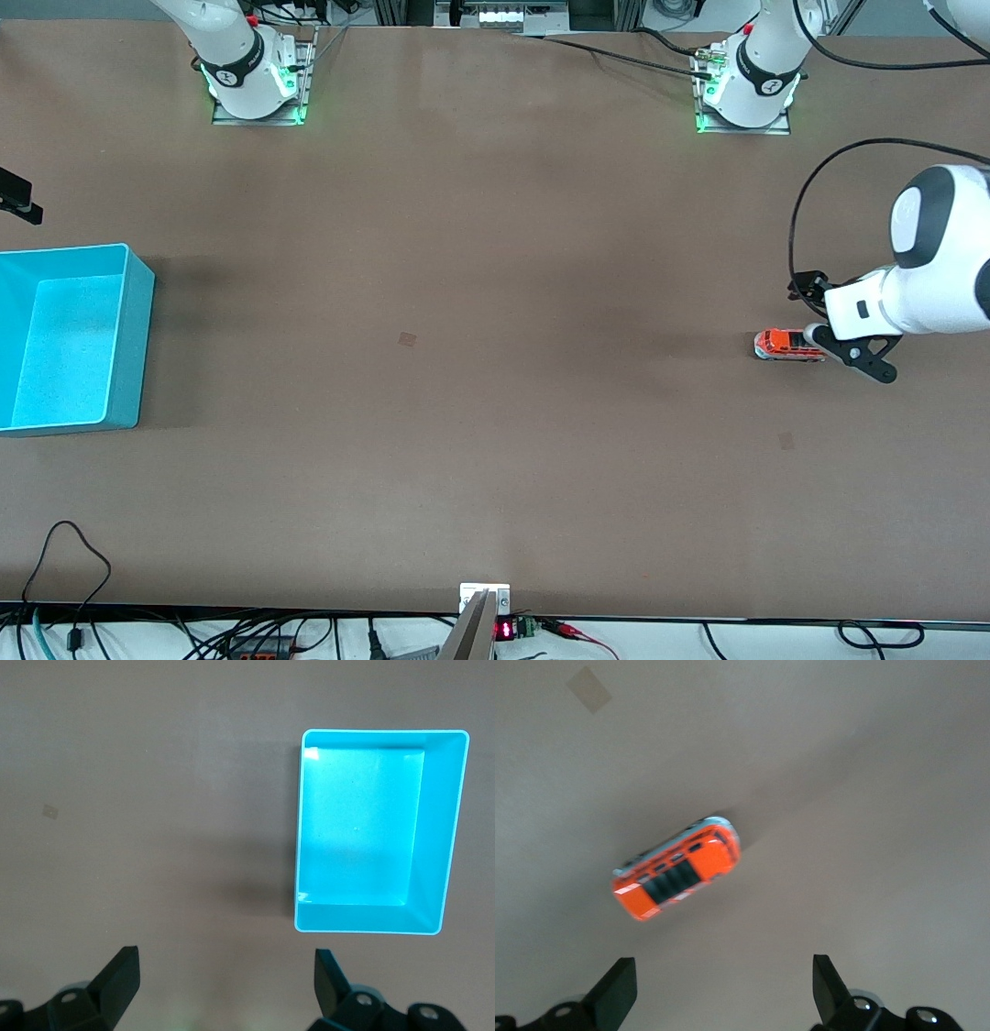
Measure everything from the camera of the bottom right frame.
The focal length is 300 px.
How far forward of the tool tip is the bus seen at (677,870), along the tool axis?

roughly 9.5 centimeters

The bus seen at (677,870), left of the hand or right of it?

left

